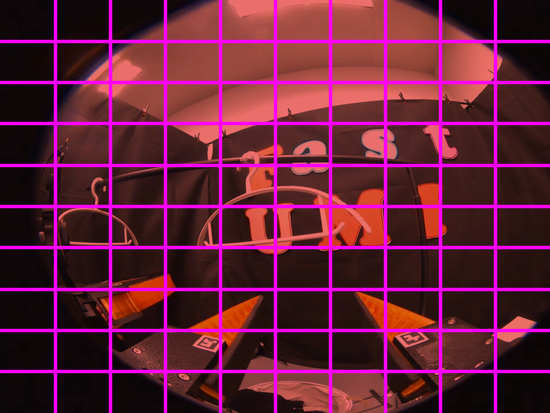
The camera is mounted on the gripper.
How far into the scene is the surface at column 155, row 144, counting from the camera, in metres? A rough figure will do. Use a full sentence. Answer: The surface at column 155, row 144 sits 0.90 meters from the camera.
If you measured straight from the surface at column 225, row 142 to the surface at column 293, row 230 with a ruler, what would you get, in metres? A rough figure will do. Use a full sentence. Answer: The Euclidean distance from the surface at column 225, row 142 to the surface at column 293, row 230 measures 0.90 meters.
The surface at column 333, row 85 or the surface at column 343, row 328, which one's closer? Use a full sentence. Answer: Checking the surface at column 343, row 328 against the surface at column 333, row 85, the one with less depth is the surface at column 343, row 328.
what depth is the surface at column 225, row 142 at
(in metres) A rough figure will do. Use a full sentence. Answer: Looking through the camera, the surface at column 225, row 142 is about 1.29 meters away.
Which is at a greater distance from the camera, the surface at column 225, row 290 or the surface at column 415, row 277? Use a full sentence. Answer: For the surface at column 225, row 290 versus the surface at column 415, row 277, the deeper object is the surface at column 225, row 290.
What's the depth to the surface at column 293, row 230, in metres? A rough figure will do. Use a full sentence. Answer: Seen from the camera, the surface at column 293, row 230 lies at a depth of 1.01 meters.
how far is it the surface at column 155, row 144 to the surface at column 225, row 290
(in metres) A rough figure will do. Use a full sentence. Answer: The segment joining the surface at column 155, row 144 and the surface at column 225, row 290 has a length of 1.14 meters.
